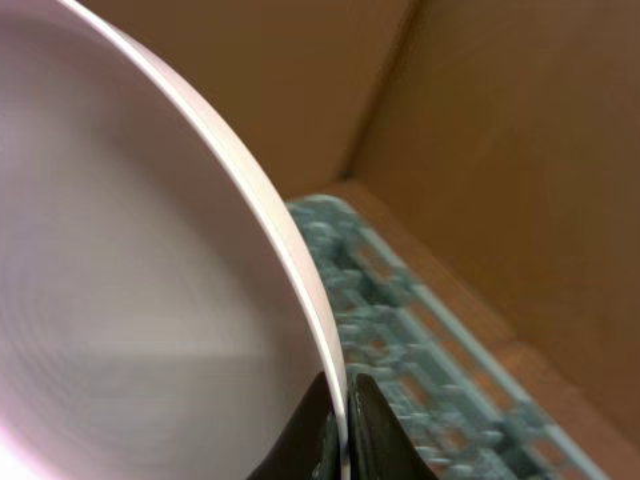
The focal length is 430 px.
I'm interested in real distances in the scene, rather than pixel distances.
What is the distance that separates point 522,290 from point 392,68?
1.265 feet

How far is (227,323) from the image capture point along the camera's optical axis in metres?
0.128

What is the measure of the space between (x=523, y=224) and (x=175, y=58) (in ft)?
1.555

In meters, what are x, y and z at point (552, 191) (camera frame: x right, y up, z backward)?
(0.301, 0.063, -0.541)

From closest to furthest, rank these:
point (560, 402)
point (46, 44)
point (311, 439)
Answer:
point (311, 439) < point (46, 44) < point (560, 402)

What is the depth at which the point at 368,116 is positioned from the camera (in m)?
0.712

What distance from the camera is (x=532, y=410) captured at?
418 mm

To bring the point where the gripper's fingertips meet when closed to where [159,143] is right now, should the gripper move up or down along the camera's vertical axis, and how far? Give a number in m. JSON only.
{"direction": "up", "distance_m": 0.059}

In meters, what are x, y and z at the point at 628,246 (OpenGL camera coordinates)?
(0.369, -0.007, -0.494)

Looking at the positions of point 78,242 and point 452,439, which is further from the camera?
point 452,439

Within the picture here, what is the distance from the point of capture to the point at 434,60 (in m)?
0.608

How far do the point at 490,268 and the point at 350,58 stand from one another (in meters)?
0.364

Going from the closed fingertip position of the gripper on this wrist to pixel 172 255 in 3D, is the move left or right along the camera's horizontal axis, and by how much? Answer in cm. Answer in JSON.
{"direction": "left", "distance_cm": 4.8}

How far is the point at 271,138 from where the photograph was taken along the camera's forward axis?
578 mm

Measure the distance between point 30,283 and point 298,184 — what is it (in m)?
0.567

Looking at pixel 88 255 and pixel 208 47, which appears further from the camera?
pixel 208 47

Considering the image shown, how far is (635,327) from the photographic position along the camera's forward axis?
513 mm

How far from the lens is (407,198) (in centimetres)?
71.1

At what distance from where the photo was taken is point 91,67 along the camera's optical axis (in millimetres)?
107

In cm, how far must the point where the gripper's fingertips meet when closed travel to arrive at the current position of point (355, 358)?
40.0

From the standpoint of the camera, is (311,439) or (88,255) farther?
(88,255)

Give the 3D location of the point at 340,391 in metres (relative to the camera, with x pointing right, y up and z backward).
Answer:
(0.004, -0.028, -0.079)

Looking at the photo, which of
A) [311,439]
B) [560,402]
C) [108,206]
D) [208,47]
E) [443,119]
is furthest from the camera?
[443,119]

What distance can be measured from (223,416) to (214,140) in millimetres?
88

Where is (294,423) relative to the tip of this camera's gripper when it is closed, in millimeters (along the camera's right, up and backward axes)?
(-9, 5, 25)

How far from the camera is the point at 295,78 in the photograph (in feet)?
1.757

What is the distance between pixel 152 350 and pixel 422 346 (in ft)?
1.285
